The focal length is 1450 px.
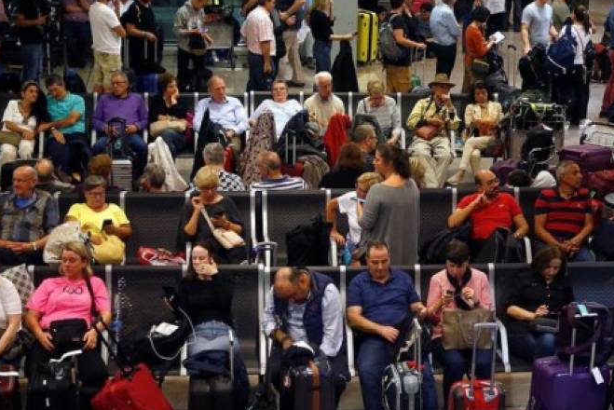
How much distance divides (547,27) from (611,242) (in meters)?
7.60

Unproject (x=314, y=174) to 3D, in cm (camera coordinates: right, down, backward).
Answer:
(6, -25, -1203)

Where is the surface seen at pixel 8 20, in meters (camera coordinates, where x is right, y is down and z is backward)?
(-3.80, -2.34, -18.51)

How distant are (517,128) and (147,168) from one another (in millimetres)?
4000

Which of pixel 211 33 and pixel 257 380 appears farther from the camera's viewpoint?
pixel 211 33

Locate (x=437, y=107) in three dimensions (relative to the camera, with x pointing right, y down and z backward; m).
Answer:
(1.22, -0.91, -13.63)

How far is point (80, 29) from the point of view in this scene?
61.9 feet

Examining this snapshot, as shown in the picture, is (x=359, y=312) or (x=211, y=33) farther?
(x=211, y=33)

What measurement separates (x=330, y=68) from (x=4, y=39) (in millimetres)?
3963

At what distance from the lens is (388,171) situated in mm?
9855

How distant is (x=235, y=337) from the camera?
346 inches

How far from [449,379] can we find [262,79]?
8.17m

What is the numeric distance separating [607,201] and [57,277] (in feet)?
15.7

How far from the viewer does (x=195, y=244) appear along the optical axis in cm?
993

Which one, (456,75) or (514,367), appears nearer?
(514,367)

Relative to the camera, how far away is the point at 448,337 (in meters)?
8.74

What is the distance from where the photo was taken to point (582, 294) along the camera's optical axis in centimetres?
942

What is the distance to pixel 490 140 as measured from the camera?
43.9 feet

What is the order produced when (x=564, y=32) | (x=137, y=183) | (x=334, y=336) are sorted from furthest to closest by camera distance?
(x=564, y=32) → (x=137, y=183) → (x=334, y=336)

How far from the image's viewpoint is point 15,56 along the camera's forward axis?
1727 cm

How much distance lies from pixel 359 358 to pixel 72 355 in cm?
171

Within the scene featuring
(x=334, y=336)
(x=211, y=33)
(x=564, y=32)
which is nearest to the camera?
(x=334, y=336)

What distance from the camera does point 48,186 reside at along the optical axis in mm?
10877
